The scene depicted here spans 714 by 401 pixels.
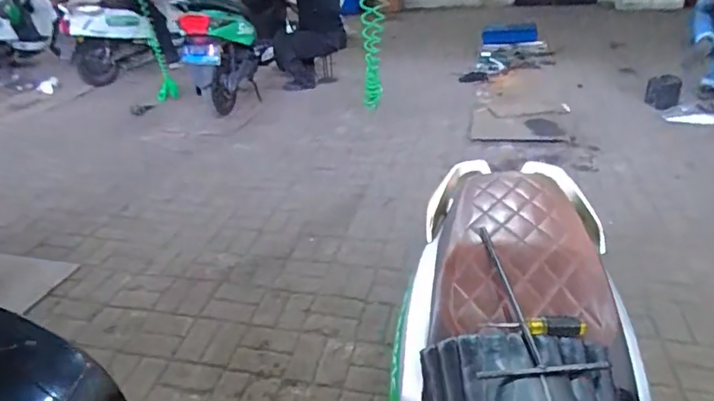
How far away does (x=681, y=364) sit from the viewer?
1.60 metres

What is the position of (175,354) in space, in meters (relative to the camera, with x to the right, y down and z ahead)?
(-0.648, 0.550, 1.776)

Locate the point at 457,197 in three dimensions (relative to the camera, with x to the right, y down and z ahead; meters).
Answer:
(0.226, -0.006, 1.119)

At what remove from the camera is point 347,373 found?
5.522 ft

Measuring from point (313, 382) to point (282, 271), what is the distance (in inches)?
25.88

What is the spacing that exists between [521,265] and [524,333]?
0.551 feet

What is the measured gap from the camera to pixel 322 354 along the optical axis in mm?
1753

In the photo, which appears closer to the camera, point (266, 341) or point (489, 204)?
point (489, 204)

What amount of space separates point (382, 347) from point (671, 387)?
925mm

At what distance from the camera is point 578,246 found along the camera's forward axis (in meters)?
0.92

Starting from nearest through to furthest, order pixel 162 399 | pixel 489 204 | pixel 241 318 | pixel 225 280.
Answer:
pixel 489 204, pixel 162 399, pixel 241 318, pixel 225 280

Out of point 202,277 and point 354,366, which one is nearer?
point 354,366

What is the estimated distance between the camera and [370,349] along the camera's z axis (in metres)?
1.82

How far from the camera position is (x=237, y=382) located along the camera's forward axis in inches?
65.68

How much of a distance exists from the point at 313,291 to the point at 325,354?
35.5 cm

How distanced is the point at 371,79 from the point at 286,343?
132.1cm

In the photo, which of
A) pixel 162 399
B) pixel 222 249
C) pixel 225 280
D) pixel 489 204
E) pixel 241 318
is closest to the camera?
pixel 489 204

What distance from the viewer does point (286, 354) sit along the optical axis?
1747 mm

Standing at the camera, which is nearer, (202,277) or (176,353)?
(176,353)

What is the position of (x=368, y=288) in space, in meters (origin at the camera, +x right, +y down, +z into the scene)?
(0.046, 0.361, 2.032)

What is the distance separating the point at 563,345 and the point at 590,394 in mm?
81

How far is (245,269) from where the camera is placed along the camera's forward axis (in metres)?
2.21

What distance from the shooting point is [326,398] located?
159.5cm
